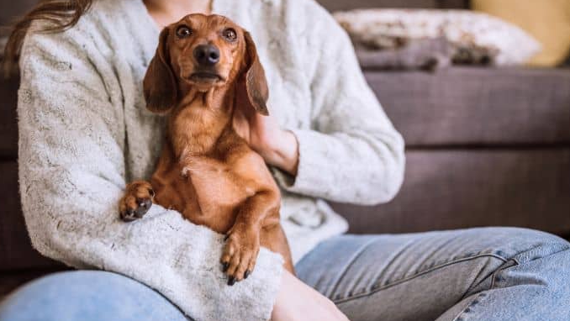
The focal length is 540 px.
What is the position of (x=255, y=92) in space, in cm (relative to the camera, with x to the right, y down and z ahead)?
(-5, -12, 94)

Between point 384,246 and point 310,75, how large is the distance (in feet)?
1.27

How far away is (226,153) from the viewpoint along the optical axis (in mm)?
950

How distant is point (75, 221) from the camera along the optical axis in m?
0.77

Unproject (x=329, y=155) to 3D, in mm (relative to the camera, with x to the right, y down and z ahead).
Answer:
(87, -11, 1052)

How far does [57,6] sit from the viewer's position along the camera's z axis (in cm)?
99

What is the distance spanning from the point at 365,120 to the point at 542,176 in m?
0.92

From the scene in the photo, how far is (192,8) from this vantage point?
43.8 inches

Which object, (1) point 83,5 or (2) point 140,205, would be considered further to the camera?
(1) point 83,5

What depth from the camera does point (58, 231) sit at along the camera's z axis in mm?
770

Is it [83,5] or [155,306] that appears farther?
[83,5]

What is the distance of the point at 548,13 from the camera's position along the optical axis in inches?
88.1

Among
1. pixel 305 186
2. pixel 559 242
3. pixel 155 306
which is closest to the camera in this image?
pixel 155 306

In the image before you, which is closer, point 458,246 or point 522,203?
point 458,246

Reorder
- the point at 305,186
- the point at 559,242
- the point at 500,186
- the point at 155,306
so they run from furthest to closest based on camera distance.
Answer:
the point at 500,186
the point at 305,186
the point at 559,242
the point at 155,306

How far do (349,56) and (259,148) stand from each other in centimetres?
32

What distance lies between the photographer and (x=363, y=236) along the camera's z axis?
1.15 m

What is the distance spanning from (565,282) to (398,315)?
10.2 inches

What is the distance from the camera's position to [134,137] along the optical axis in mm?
974

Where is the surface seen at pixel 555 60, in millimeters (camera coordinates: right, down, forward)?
(1075, -400, 2157)

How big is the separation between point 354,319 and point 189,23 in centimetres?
59

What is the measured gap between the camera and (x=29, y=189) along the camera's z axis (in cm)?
82

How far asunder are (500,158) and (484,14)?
62cm
